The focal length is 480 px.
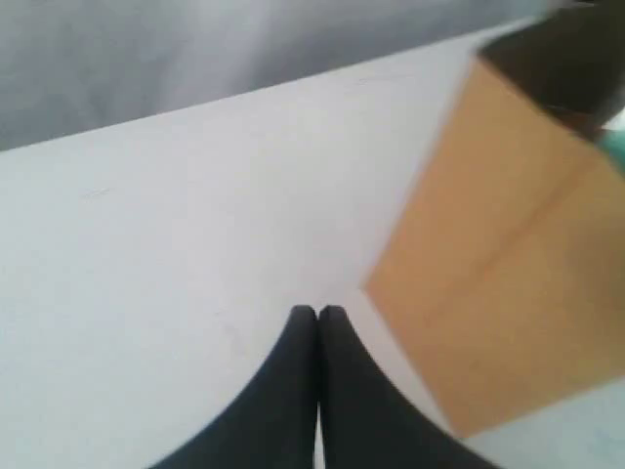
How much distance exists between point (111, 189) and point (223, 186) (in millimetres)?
106

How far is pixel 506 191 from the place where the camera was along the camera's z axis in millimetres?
234

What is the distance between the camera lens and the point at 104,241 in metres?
0.440

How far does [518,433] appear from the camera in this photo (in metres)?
0.400

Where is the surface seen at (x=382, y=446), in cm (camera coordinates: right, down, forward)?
(0.9, 3.0, 6.3)

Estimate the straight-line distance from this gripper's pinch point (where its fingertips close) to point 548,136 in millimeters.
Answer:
144

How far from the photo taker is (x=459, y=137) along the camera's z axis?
0.835 ft

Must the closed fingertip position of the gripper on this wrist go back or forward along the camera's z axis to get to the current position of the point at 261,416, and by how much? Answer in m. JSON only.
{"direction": "back", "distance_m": 0.048}

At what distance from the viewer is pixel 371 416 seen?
0.234ft

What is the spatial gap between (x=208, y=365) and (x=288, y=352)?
32.6 cm

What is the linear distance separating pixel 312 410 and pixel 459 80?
25.78 inches

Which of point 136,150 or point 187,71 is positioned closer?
point 136,150

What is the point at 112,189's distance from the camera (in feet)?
1.549

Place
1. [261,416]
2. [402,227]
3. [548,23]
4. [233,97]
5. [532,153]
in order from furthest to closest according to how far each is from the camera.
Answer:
1. [233,97]
2. [402,227]
3. [548,23]
4. [532,153]
5. [261,416]

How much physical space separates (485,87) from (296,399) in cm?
19.5

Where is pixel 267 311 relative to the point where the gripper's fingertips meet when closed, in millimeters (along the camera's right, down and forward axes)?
(-40, 55, 307)

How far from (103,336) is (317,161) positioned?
275 mm

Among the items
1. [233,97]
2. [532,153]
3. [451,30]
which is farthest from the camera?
[451,30]

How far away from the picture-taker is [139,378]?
0.380 metres

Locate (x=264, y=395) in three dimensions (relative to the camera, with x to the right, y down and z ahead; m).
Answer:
(-0.008, 0.029, 0.078)

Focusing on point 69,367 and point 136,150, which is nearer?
point 69,367

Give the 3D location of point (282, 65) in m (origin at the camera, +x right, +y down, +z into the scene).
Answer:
(-0.037, -0.193, 0.634)

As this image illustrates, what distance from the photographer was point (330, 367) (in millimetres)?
88

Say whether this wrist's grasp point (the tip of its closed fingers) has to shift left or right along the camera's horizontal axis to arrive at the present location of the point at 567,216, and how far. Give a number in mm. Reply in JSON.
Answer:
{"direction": "right", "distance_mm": 108}

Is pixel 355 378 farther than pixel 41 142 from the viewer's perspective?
No

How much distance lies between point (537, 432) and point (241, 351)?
0.255 m

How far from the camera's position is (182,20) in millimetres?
511
